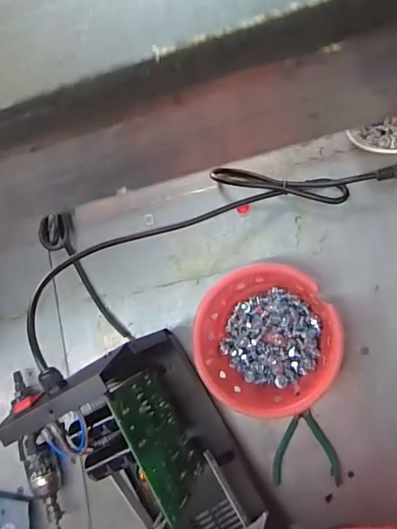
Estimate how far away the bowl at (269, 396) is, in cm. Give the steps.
Opposite edges: (268, 262), (268, 419)
Physical size ≈ 19.7 cm
Size in pixels = 419 - 262 = 157 px
Focal length ≈ 450 px
Distance = focal length × physical size / size in pixels = 450 × 19.7 / 157 = 56.5 cm
